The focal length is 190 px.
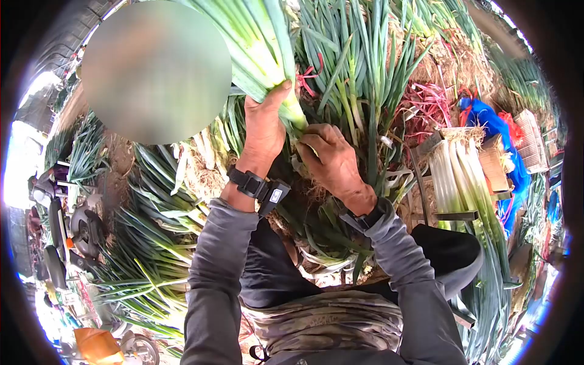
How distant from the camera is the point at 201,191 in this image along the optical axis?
64.7 centimetres

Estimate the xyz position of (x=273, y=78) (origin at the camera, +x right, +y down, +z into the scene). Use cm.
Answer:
(-2.7, -17.3, 25.8)

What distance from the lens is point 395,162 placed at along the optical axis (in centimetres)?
74.8

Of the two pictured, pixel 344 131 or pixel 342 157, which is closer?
pixel 342 157

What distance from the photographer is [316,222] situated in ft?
2.391

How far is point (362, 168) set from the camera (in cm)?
71.4

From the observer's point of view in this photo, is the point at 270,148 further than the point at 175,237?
No

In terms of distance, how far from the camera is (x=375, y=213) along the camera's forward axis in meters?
0.305

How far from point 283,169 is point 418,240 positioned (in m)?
0.693

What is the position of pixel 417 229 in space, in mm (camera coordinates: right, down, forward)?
(550, 179, 665)

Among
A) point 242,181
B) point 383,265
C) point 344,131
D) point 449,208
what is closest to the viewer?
point 242,181

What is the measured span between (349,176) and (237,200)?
0.630 ft

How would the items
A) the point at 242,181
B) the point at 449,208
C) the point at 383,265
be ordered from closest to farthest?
the point at 242,181 → the point at 383,265 → the point at 449,208

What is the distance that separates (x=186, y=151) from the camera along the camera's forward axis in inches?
24.29

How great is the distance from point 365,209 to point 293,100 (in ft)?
0.753

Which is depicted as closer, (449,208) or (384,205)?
(384,205)

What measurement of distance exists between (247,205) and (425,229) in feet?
2.416

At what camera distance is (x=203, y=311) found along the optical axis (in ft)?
0.684

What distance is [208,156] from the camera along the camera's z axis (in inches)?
23.64

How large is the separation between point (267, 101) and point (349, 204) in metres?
0.221

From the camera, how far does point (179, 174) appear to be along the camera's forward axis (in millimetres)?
695

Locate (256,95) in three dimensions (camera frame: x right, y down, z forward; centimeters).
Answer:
(-5.1, -13.9, 25.3)

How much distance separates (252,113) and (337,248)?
0.635 m
